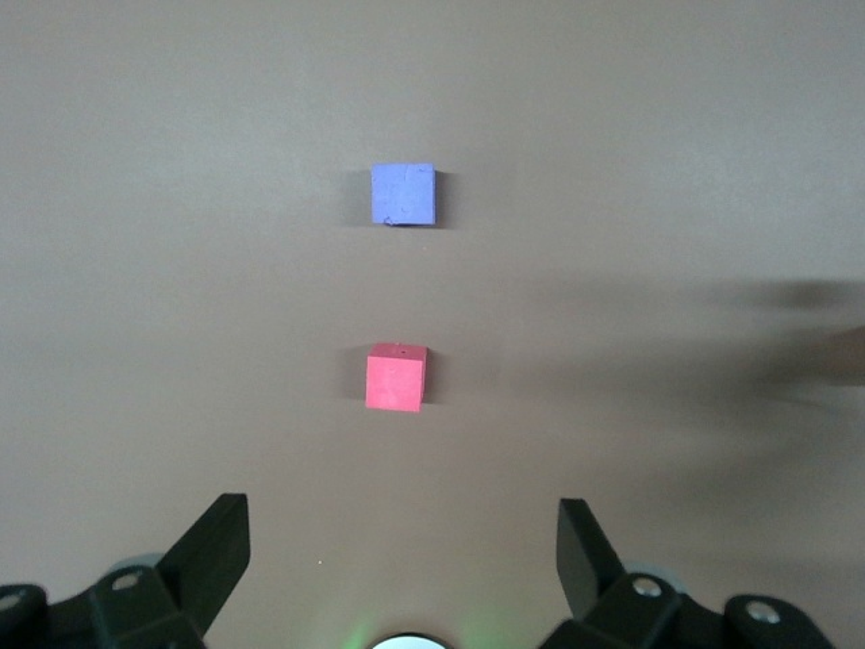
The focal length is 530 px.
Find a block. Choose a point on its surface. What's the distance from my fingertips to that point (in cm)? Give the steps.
Where the fingertips would meet: pixel (403, 528), depth ≈ 16.4 cm
Block: pixel (403, 188), depth ≈ 52.5 cm
Forward = object depth - fingertip depth = 52.5 - 16.4 = 36.1 cm
Right of the fingertips ≈ -2.3 cm
Down from the fingertips ≈ -20.4 cm
Total distance = √(forward² + right² + down²) = √(36.1² + (-2.3)² + (-20.4)²) = 41.5 cm
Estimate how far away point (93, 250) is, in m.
0.61
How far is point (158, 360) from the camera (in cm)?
63.9
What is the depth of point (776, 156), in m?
0.56
